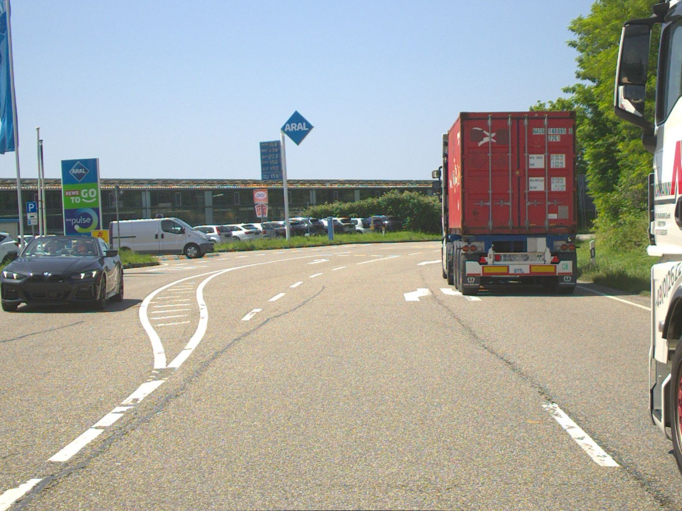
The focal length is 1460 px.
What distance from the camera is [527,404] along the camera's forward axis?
12729 mm

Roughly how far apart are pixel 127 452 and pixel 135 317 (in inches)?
592

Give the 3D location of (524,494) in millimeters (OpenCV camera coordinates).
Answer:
(1068, 1378, 8482)

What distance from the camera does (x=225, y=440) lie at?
10448 millimetres

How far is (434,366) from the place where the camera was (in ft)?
53.5

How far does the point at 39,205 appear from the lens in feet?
183

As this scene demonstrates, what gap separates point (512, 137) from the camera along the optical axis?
3014 centimetres

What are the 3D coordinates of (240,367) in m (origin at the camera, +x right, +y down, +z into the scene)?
(-1.11, 1.22, 16.08)

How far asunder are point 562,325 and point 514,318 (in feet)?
5.30

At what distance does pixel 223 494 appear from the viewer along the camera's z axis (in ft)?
27.9

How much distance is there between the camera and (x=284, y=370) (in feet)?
51.1

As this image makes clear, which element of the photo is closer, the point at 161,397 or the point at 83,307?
the point at 161,397

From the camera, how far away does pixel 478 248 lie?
100ft

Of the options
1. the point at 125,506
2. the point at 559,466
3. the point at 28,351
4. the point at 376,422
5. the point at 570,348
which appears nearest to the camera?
the point at 125,506

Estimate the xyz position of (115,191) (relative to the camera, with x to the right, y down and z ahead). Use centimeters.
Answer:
(-807, -228, 5234)

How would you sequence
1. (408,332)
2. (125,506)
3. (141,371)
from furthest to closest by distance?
1. (408,332)
2. (141,371)
3. (125,506)

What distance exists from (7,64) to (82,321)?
24.9m

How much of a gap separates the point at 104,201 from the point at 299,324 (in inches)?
1192

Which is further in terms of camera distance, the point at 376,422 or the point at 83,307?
the point at 83,307

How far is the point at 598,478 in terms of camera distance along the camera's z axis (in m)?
9.05

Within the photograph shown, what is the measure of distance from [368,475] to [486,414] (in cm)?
318

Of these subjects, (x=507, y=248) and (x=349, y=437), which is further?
(x=507, y=248)

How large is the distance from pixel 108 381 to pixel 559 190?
17.3m
